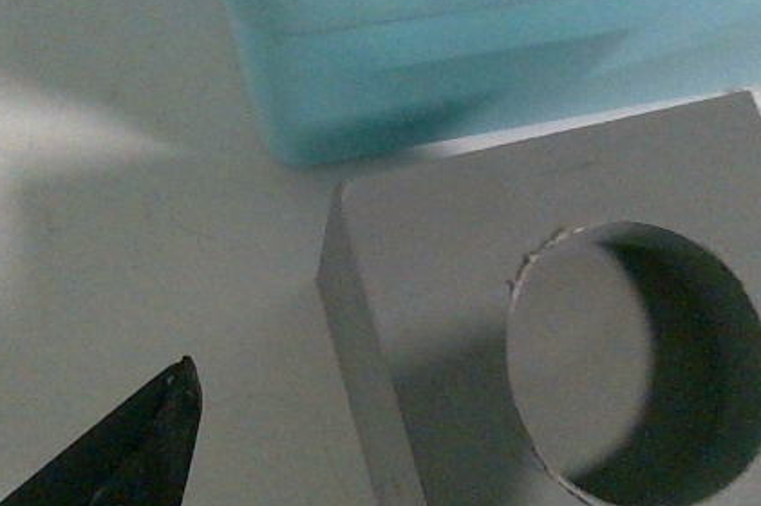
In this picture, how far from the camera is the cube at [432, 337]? 11.8 cm
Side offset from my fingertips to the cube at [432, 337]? 0.6 cm left
